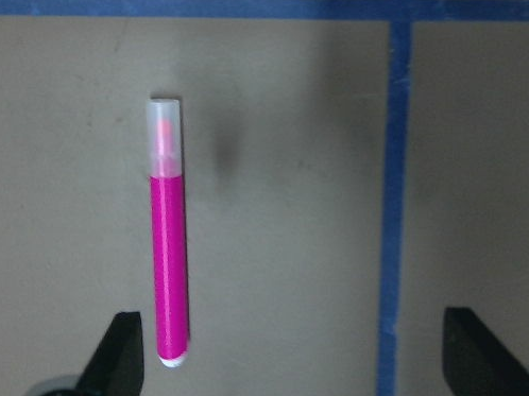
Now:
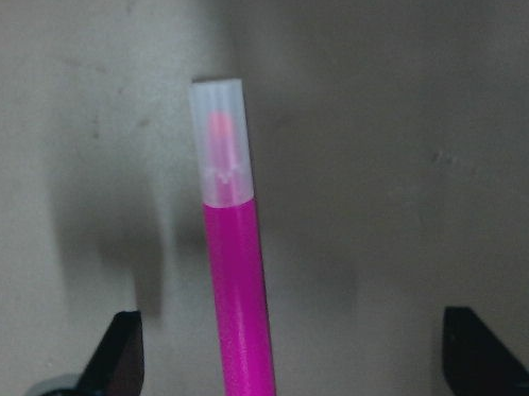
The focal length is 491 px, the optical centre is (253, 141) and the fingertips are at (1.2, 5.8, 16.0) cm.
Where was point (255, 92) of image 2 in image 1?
[191, 110]
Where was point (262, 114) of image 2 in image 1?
[195, 124]
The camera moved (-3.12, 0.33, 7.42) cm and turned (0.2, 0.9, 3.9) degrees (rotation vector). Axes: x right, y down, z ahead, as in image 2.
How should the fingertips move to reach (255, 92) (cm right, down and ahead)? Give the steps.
Match in image 1: (191, 110)
Lens distortion: small
With the camera's turn undone = (191, 110) rotated by (-0.2, -0.9, -3.9) degrees = (181, 116)
Parallax in x = 181 - 255 = -74 px
Pixels from centre = 181 - 253 = -72 px
Depth = (focal length * move right - pixels from centre * move ahead) / parallax = (491 * (-3.12) - (-72) * 7.42) / (-74) = (-1531.92 - (-534.24)) / (-74) = -997.68 / (-74) = 13.5 cm
Right of the camera = (x - centre x) * depth / focal length = (255 - 253) * 13.5 / 491 = 0.1 cm
Down from the camera = (y - centre y) * depth / focal length = (92 - 141) * 13.5 / 491 = -1.3 cm
From the fingertips = (right, down, depth) - fingertips = (0.1, -1.3, 13.5) - (1.2, 5.8, 16.0) = (-1.1, -7.1, -2.5) cm
Is that point where the fingertips would close? no
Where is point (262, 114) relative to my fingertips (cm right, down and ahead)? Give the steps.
Match in image 1: (195, 124)
Lens distortion: small
With the camera's turn undone = (195, 124) rotated by (-0.2, -0.9, -3.9) degrees = (186, 130)
Parallax in x = 186 - 262 = -76 px
Pixels from centre = 186 - 253 = -67 px
Depth = (focal length * move right - pixels from centre * move ahead) / parallax = (491 * (-3.12) - (-67) * 7.42) / (-76) = (-1531.92 - (-497.14)) / (-76) = -1034.78 / (-76) = 13.6 cm
Right of the camera = (x - centre x) * depth / focal length = (262 - 253) * 13.6 / 491 = 0.2 cm
Down from the camera = (y - centre y) * depth / focal length = (114 - 141) * 13.6 / 491 = -0.7 cm
From the fingertips = (right, down, depth) - fingertips = (0.2, -0.7, 13.6) - (1.2, 5.8, 16.0) = (-1.0, -6.5, -2.4) cm
Is that point where the fingertips would close? no
